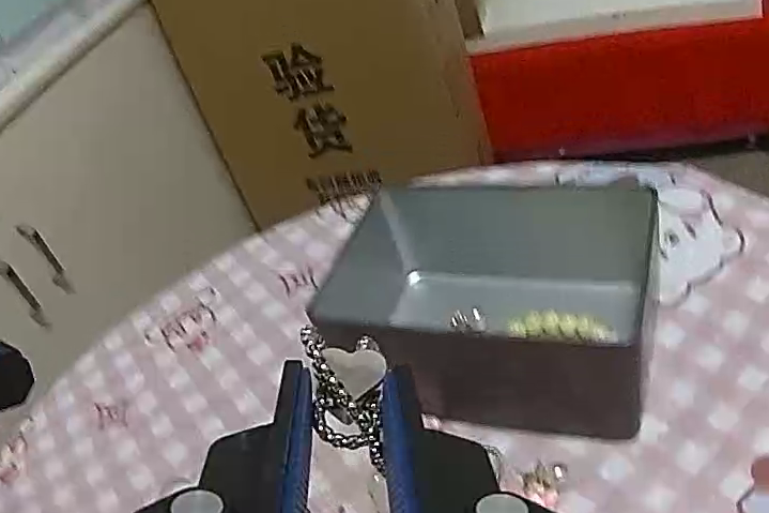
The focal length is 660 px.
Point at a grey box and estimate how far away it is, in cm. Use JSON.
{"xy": [430, 253], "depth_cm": 36.1}
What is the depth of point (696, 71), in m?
1.236
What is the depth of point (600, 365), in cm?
22.9
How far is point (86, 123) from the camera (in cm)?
95.1
